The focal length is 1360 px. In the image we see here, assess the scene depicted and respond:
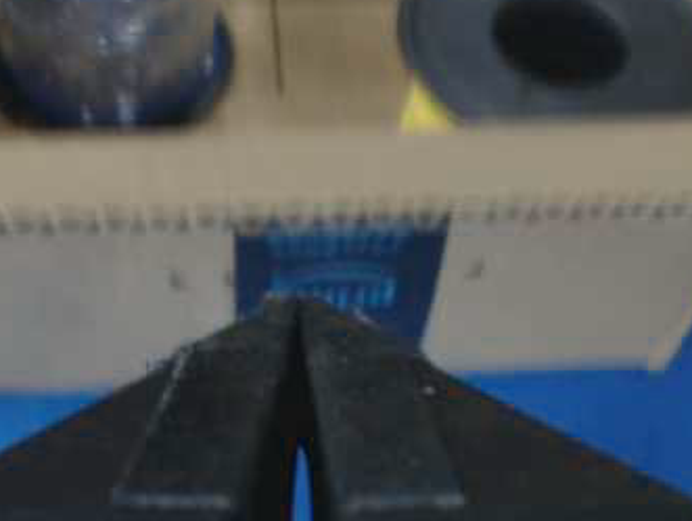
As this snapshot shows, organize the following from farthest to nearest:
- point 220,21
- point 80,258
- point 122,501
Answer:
point 220,21 → point 80,258 → point 122,501

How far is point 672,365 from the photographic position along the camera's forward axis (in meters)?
0.361

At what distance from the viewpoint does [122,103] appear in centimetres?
37.1

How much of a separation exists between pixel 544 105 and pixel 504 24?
0.105ft

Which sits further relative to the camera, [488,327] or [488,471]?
[488,327]

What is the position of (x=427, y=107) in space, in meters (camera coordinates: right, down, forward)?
(0.019, -0.035, 0.311)

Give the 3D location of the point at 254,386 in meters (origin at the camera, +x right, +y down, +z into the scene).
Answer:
(-0.008, 0.011, 0.120)

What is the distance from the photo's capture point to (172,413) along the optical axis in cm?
11.3

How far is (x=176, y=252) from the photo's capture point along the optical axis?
291 mm

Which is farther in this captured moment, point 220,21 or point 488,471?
point 220,21

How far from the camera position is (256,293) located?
1.016ft

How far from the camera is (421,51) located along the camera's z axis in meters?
0.304

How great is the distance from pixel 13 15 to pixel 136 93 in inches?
1.58

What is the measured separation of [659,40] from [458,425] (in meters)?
0.226

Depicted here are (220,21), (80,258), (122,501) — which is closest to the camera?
(122,501)

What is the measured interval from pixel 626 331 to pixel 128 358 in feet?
0.408

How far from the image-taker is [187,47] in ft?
1.213

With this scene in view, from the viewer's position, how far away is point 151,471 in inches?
3.78

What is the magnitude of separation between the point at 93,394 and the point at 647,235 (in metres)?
0.142

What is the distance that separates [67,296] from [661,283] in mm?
139

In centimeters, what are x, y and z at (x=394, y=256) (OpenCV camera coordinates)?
(1.1, -0.1, 30.4)

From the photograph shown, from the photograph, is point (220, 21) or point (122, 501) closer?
point (122, 501)

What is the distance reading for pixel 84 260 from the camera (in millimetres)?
290
